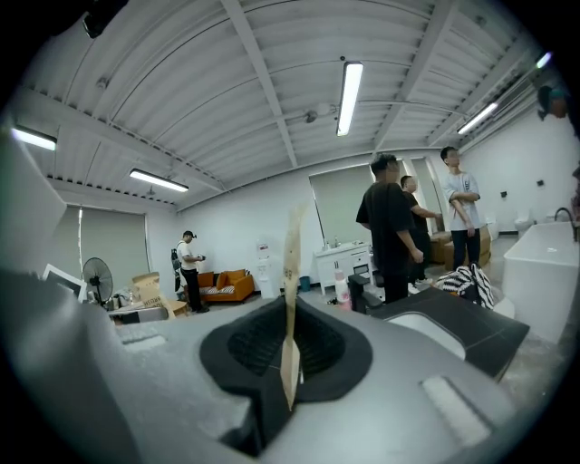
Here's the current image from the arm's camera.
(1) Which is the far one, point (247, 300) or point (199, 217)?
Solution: point (199, 217)
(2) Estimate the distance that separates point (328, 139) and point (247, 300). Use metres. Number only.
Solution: 3.84
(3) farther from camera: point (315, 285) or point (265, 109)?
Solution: point (315, 285)
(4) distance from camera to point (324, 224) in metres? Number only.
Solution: 3.04
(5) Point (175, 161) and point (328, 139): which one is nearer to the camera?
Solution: point (175, 161)
